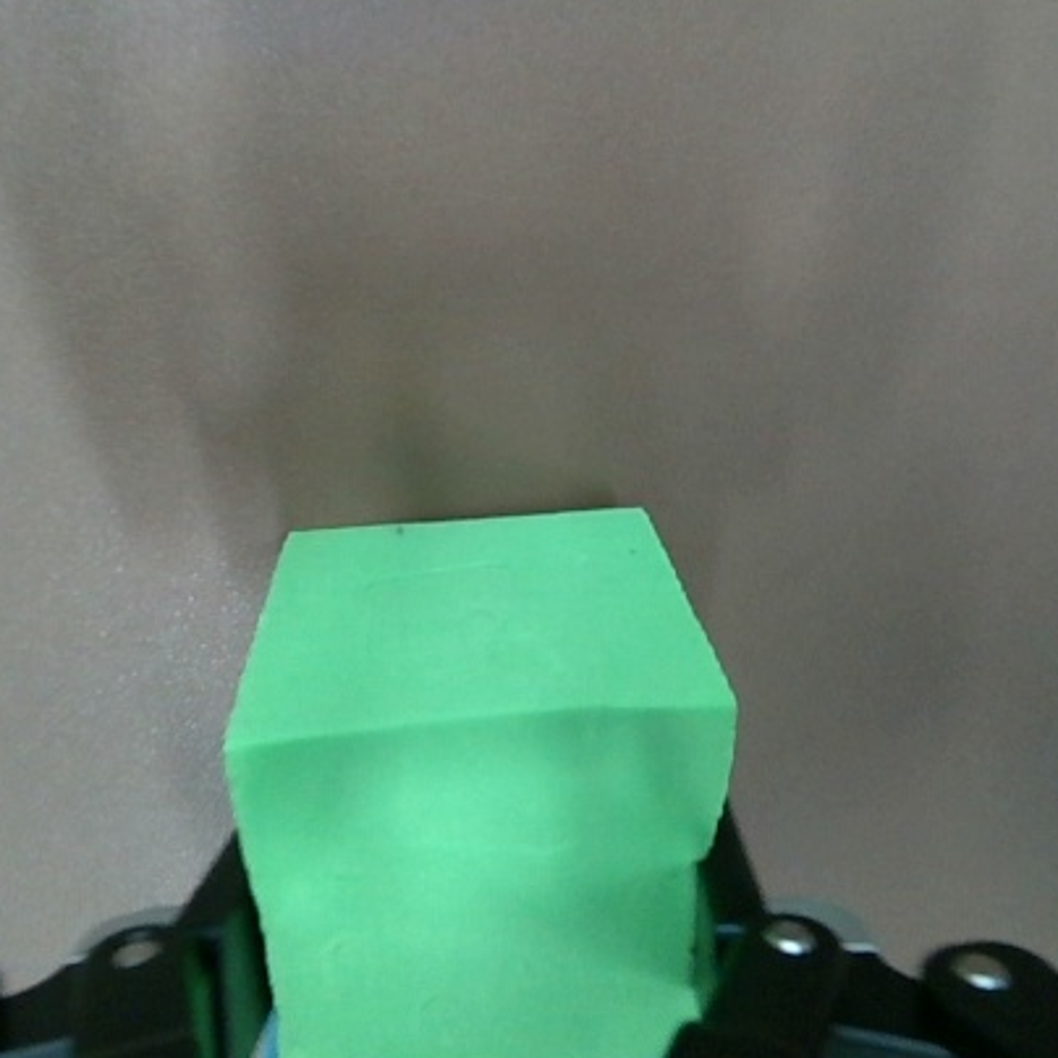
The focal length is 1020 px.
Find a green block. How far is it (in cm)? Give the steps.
Position in the image: (483, 734)
Endpoints: (240, 820), (726, 784)
Size in pixels = sqrt((726 - 240)^2 + (820 - 784)^2) = 487 px
True size ≈ 5.9 cm
Depth = focal length * true size / size in pixels = 1020 * 5.9 / 487 = 12.4 cm
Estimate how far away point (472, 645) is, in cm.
13.3
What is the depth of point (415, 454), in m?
0.17
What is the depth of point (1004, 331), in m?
0.17
